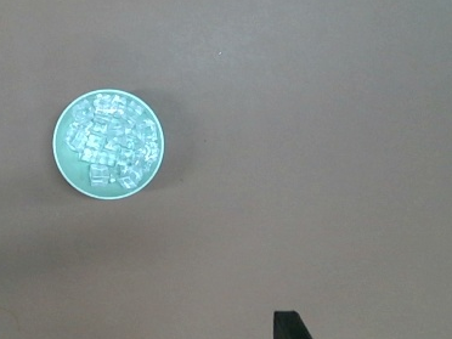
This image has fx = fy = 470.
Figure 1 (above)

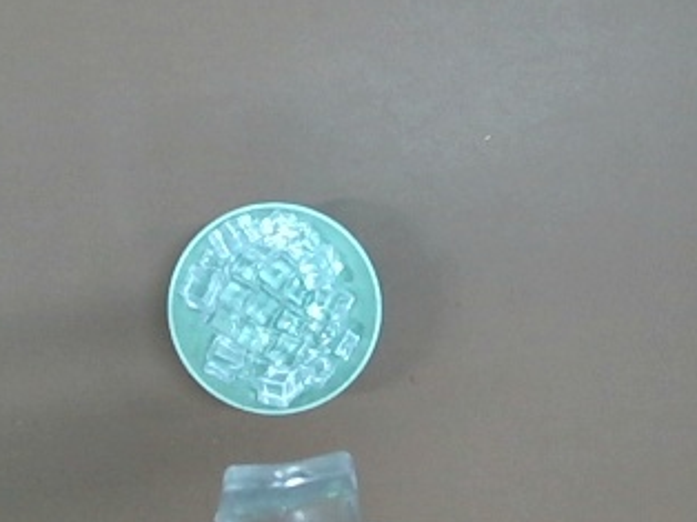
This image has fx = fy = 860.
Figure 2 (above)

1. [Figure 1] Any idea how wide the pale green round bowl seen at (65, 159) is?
13.5 centimeters.
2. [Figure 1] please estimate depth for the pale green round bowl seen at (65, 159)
58.4 centimeters.
